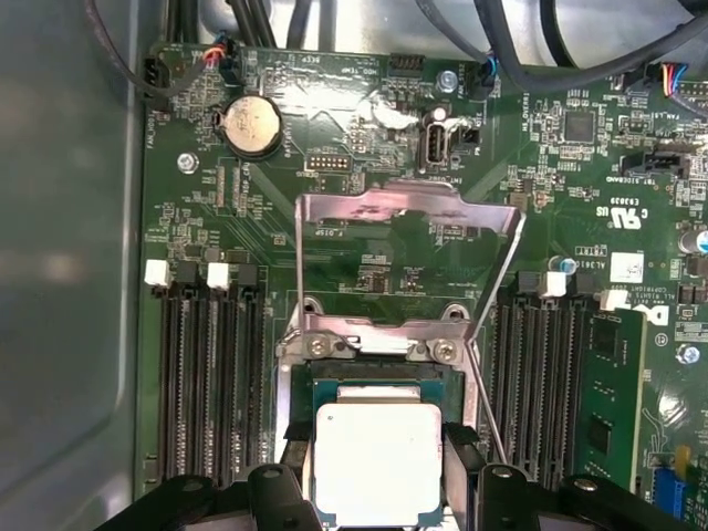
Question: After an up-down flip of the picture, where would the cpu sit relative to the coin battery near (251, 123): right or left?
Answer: right

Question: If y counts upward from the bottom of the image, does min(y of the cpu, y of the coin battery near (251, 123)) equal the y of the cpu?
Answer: yes

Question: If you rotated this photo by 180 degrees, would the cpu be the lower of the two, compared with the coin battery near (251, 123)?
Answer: no

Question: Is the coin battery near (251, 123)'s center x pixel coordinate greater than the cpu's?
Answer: no

